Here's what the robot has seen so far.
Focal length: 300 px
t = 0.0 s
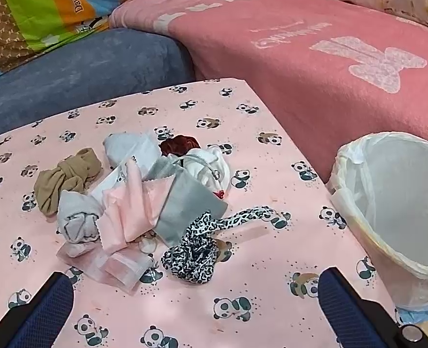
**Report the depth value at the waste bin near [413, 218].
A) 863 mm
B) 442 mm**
B) 442 mm

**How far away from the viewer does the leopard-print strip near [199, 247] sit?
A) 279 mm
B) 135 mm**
A) 279 mm

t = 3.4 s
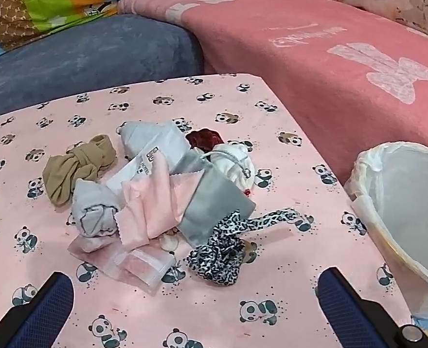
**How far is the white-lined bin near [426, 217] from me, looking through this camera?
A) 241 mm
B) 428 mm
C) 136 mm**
B) 428 mm

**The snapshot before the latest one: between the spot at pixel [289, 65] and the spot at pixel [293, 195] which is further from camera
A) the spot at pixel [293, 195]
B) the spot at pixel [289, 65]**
B) the spot at pixel [289, 65]

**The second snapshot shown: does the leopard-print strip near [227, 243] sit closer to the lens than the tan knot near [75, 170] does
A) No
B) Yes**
B) Yes

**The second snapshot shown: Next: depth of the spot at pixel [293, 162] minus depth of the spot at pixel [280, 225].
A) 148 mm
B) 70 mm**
B) 70 mm

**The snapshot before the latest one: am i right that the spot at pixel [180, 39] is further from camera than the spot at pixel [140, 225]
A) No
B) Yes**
B) Yes

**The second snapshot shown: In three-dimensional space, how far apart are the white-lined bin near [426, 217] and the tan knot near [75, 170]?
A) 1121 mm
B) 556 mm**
B) 556 mm

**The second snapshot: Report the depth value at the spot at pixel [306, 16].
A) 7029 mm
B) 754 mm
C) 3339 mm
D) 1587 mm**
B) 754 mm

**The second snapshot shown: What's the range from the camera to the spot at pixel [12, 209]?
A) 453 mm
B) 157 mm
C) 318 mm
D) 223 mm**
C) 318 mm

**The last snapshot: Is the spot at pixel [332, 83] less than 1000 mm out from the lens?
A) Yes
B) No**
A) Yes

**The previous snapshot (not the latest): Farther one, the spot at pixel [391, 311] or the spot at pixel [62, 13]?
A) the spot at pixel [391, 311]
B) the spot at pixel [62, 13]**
B) the spot at pixel [62, 13]

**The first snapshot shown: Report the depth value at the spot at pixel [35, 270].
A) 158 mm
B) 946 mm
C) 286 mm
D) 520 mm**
C) 286 mm

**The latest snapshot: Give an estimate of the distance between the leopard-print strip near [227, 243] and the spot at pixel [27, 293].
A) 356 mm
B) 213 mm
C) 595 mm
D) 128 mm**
B) 213 mm

